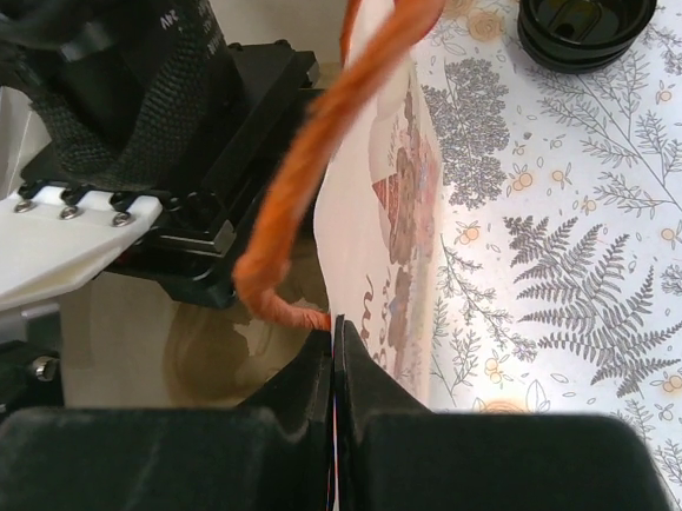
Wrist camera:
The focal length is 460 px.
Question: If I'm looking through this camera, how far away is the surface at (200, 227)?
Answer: The camera is 122 millimeters from the surface at (200, 227).

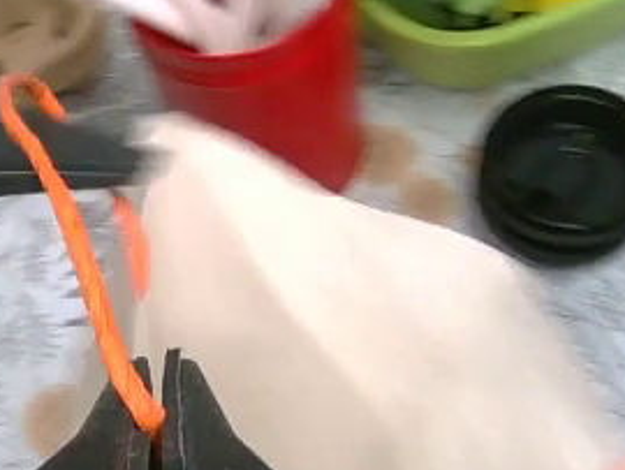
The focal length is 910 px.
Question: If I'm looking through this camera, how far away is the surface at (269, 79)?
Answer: The camera is 412 millimeters from the surface at (269, 79).

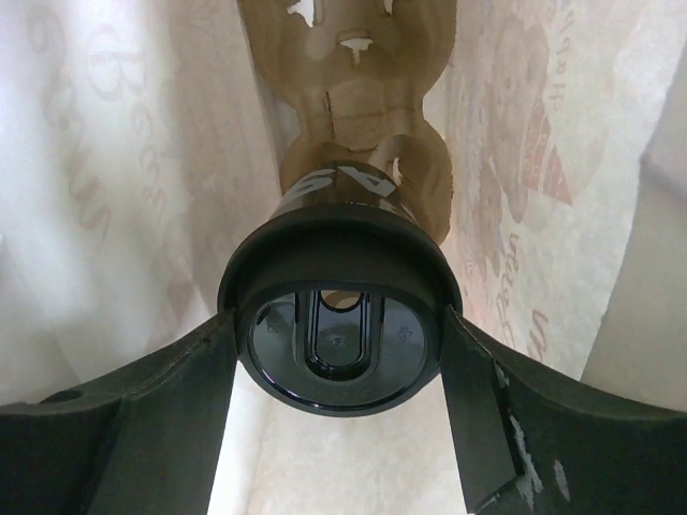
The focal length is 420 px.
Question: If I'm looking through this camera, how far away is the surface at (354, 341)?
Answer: The camera is 146 millimeters from the surface at (354, 341).

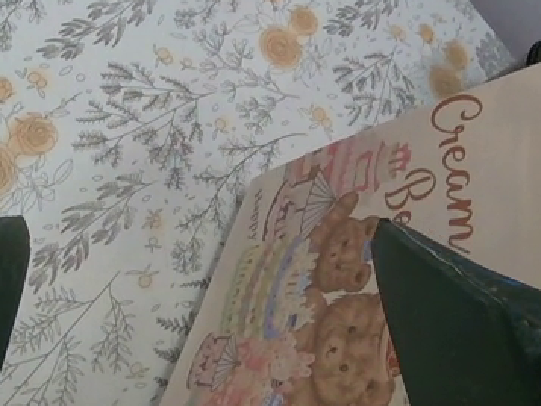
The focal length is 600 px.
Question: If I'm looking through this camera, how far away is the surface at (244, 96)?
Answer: The camera is 473 millimeters from the surface at (244, 96).

